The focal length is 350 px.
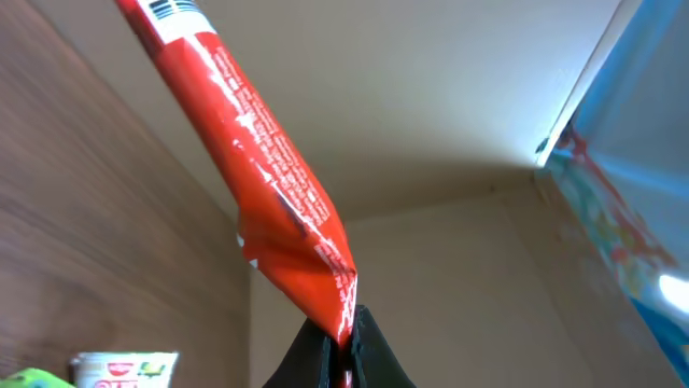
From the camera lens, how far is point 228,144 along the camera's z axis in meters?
0.066

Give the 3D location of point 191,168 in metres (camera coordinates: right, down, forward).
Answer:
(-0.288, -0.047, 0.667)

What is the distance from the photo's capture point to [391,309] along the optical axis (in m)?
0.784

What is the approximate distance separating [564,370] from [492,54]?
59.3cm

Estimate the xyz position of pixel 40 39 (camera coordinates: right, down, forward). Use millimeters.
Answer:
(-344, -176, 396)

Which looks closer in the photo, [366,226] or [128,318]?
[128,318]

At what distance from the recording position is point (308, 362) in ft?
0.206

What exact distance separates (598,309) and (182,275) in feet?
2.591

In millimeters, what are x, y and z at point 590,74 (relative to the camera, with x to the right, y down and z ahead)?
(441, -209, 611)

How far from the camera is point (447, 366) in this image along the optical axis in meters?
0.700

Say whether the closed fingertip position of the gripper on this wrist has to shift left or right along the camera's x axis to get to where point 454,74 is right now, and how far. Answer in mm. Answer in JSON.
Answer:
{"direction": "right", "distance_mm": 186}

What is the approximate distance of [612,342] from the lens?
0.656 m

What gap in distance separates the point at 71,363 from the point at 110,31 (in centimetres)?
38.4

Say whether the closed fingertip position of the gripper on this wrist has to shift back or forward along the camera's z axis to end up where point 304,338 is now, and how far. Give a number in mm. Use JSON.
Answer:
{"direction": "back", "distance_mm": 23}

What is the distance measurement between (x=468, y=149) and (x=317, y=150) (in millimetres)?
324

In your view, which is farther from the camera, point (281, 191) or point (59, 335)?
point (59, 335)

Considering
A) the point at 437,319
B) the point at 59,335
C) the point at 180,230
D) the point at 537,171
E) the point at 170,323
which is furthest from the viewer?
the point at 537,171

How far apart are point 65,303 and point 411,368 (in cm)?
61.0

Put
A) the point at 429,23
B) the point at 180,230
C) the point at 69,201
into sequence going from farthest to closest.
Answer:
1. the point at 180,230
2. the point at 429,23
3. the point at 69,201

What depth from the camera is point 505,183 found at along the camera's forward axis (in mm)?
871

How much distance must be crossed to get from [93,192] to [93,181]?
0.014 meters

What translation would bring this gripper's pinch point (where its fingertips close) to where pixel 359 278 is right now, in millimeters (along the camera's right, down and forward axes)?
(43, 171, 746)

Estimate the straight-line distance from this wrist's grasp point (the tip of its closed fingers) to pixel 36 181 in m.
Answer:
0.412

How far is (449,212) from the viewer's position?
876 mm

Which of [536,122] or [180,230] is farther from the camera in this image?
[536,122]

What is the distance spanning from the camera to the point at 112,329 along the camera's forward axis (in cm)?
41.6

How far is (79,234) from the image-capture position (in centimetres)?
39.6
